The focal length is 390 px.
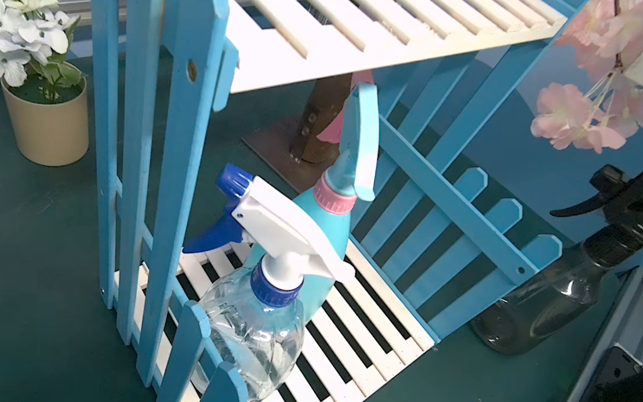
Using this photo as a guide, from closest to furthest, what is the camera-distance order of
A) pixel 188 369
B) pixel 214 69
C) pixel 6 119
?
pixel 214 69 → pixel 188 369 → pixel 6 119

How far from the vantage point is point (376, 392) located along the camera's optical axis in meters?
0.376

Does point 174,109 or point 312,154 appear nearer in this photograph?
point 174,109

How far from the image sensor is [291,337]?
259mm

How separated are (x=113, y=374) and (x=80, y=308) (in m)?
0.063

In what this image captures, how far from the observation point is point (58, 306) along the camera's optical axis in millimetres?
291

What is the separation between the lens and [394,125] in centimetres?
45.5

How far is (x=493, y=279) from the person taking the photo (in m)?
0.392

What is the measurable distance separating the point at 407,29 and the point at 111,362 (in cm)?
29.9

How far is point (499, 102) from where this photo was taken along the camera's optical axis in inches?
13.85

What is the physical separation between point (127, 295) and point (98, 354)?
77 millimetres

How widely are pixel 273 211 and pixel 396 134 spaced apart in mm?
244

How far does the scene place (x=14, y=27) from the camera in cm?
30.7

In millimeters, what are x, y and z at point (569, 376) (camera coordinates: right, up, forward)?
(270, -187, 497)

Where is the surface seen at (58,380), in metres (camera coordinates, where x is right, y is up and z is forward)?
(-0.204, -0.131, 0.259)

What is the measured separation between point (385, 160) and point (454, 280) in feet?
0.555

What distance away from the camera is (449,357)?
0.438 metres

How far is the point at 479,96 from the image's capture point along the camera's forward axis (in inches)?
14.13

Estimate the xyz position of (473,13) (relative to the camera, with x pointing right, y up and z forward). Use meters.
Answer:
(0.077, 0.094, 0.241)

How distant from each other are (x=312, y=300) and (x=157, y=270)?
0.447 ft

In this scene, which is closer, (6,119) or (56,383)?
(56,383)

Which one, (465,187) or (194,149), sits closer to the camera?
(194,149)

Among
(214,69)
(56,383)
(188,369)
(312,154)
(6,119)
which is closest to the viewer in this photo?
(214,69)
